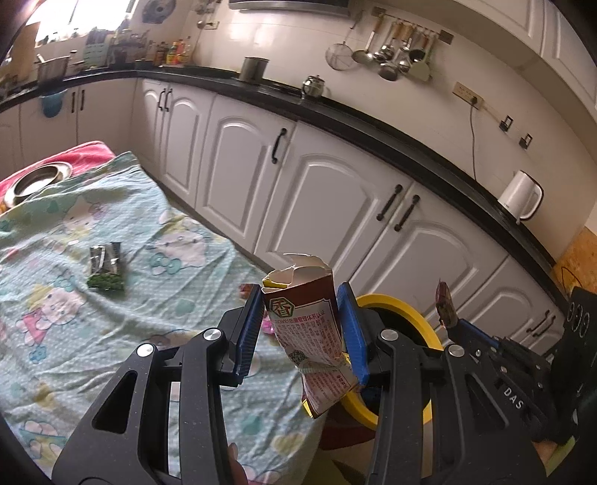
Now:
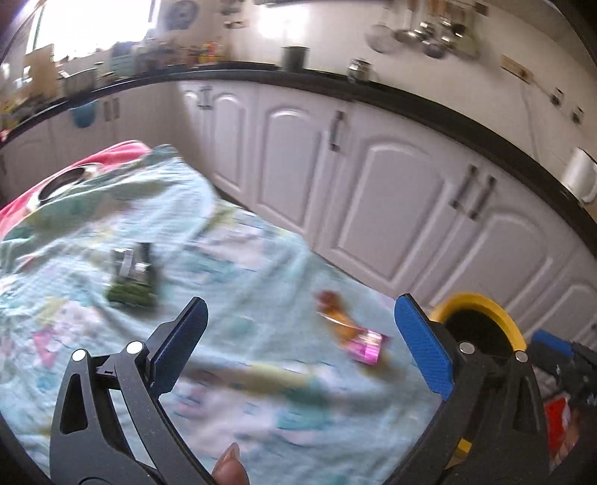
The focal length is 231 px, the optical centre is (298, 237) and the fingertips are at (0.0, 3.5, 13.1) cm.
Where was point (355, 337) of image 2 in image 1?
[265, 316]
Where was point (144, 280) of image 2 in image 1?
[115, 271]
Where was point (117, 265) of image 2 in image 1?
[93, 259]
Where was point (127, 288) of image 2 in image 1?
[102, 276]
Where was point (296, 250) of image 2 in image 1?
[226, 253]
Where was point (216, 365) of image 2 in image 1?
[166, 331]
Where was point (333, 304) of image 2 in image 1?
[250, 293]
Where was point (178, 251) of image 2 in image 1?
[140, 250]
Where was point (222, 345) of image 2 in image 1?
[169, 318]
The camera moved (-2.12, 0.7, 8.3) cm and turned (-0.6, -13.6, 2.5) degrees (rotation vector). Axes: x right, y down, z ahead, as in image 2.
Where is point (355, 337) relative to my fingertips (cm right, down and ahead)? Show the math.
Same point in image 1: (265, 316)
Lens distortion: too large to triangulate
Depth by eye ≈ 16.6 cm
Right of the camera ≈ 4.5 cm
Down from the camera ≈ 7.9 cm
Offset = (right, down, depth) − fingertips = (4.5, 7.9, 16.6) − (0.0, 3.5, 13.1) = (4.5, 4.4, 3.5) cm
Would closing now pinch that exact spot? no
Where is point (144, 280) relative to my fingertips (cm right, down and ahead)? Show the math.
Same point in image 1: (115, 271)
Lens distortion: too large to triangulate
Depth by eye ≈ 17.4 cm
Right of the camera ≈ -14.1 cm
Down from the camera ≈ 3.9 cm
Offset = (right, down, depth) − fingertips = (-14.1, 3.9, 17.4) − (0.0, 3.5, 13.1) = (-14.1, 0.4, 4.3) cm
Would closing now pinch that exact spot? no
